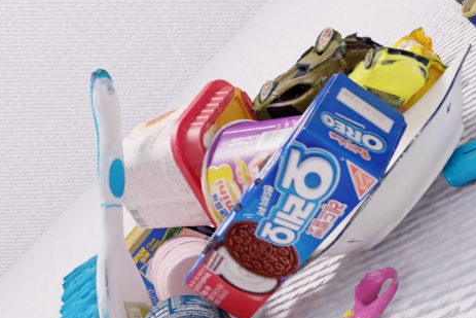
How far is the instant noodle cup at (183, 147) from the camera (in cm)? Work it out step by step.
Edges: (212, 80), (211, 225)
Physical size ≈ 13.0 cm
Apparent size = √((212 - 211)² + (225 - 80)²) = 145 px
Focal length ≈ 940 px
Distance = focal length × physical size / apparent size = 940 × 13.0 / 145 = 84.3 cm
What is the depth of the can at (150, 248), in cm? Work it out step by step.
Edges: (126, 234), (211, 234)
Physical size ≈ 8.5 cm
Apparent size = 211 - 126 = 85 px
Distance = focal length × physical size / apparent size = 940 × 8.5 / 85 = 94.0 cm
